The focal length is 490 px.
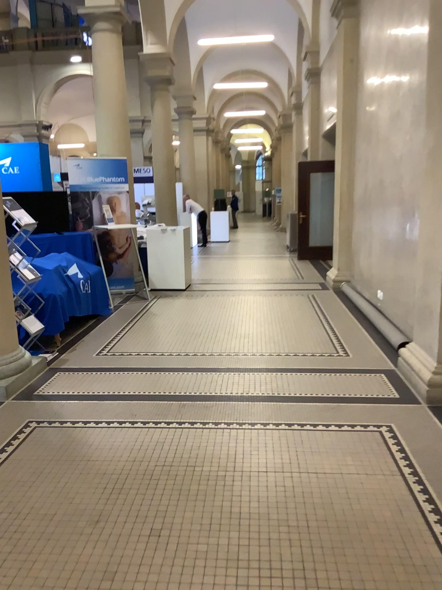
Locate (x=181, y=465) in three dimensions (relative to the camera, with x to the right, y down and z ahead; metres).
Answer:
(-0.21, 0.97, 2.67)

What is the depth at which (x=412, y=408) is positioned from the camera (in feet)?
10.9

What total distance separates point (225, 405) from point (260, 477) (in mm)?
931

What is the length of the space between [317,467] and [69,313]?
126 inches

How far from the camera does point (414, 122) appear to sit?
14.5 ft

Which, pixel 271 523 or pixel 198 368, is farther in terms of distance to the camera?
pixel 198 368

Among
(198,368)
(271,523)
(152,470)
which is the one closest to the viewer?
(271,523)

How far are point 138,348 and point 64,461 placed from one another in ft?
6.53

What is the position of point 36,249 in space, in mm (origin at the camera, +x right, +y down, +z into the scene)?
(-1763, -381, 4684)

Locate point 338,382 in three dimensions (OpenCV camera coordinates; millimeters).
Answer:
(916, 727, 3768)

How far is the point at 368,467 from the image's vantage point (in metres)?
2.61

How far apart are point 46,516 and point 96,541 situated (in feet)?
1.09

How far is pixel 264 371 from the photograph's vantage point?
4066mm

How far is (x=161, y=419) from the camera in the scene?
3.25 metres

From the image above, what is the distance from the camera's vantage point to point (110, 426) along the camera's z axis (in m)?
3.15

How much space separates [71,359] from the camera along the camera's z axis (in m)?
4.39

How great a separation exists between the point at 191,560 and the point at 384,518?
2.93 feet

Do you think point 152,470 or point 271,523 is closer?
point 271,523

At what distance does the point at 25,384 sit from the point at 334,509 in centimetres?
259

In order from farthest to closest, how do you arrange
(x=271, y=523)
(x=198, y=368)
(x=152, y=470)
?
(x=198, y=368) → (x=152, y=470) → (x=271, y=523)

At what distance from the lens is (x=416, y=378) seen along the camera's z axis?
3764 millimetres

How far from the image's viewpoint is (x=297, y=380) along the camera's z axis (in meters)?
3.85
